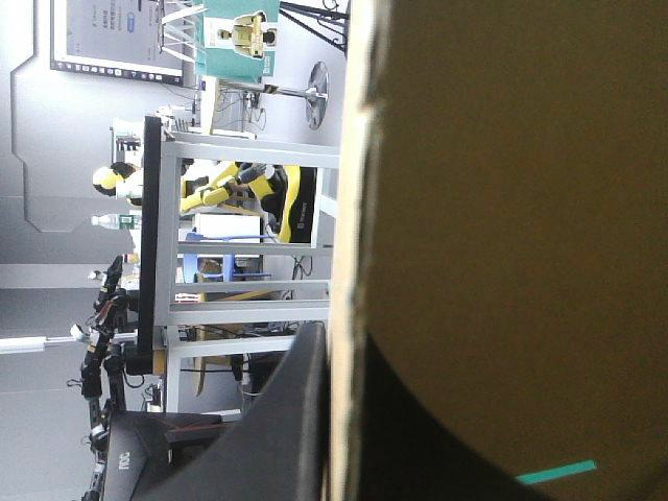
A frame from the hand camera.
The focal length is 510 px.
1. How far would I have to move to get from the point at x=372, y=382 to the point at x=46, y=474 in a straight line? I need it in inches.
around 141.4 inches
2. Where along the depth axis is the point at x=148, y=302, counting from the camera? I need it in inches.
around 64.7 inches
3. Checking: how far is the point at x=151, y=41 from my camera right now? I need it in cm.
around 524.8 centimeters
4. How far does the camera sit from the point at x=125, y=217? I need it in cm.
around 207.8 centimeters
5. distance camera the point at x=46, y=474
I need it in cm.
around 297.0 centimeters
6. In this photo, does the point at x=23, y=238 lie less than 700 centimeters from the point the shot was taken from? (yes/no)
yes
